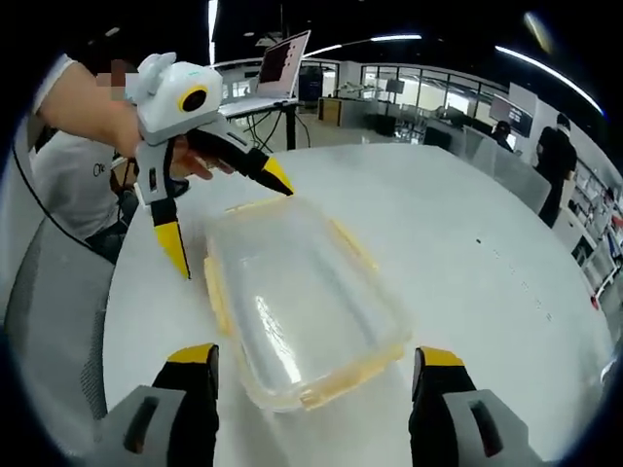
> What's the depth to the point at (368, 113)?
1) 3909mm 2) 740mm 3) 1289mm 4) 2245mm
1)
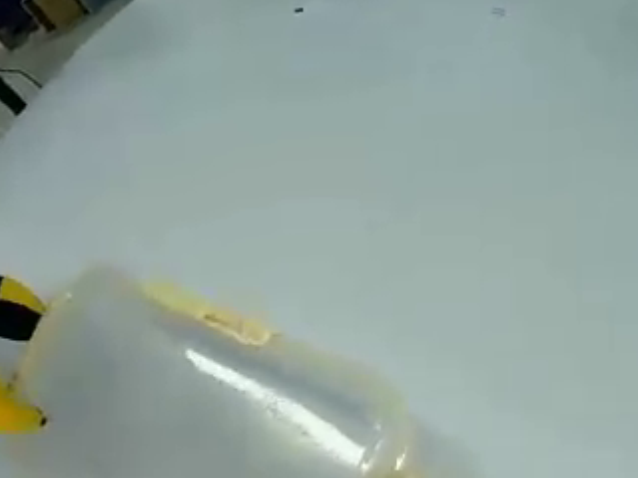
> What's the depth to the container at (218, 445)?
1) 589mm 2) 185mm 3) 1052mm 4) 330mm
2)
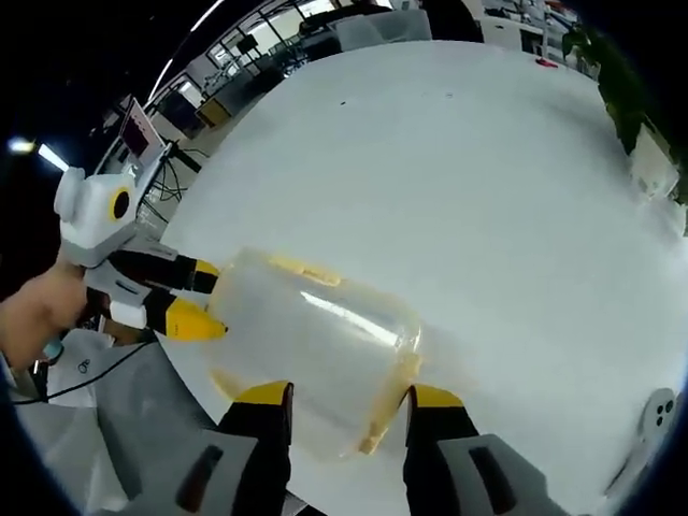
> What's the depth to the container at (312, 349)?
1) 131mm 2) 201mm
2)
